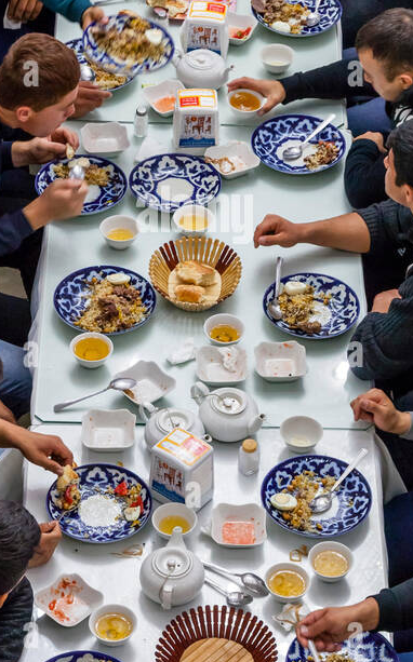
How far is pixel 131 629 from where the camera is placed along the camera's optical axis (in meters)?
3.10

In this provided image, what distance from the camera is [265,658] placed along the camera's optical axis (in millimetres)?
3055

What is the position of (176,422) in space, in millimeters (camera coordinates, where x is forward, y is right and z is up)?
(3401, -68, -210)

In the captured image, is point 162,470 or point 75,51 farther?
point 75,51

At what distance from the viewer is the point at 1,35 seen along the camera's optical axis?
465 cm

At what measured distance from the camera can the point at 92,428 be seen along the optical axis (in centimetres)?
343

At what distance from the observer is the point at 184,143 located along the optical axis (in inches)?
160

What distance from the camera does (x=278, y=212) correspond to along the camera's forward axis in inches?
156

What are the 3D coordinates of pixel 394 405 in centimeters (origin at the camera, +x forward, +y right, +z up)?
(374, 47, -19)

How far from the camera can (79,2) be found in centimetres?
430

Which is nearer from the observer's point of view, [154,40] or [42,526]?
[42,526]

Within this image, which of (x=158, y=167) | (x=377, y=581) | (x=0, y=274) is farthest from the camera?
(x=0, y=274)

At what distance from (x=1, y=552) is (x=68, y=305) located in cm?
100

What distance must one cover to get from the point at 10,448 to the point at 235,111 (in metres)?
1.28

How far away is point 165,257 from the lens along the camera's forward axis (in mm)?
3793

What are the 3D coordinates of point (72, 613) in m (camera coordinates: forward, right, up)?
(3.12, -0.28, -0.59)

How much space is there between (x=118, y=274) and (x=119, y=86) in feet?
2.46

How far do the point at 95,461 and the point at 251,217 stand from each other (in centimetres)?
89

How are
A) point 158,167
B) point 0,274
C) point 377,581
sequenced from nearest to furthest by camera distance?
point 377,581, point 158,167, point 0,274

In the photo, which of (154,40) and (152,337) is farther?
(154,40)

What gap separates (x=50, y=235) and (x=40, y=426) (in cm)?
63

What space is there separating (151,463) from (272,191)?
1.03m

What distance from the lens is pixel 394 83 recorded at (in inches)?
158
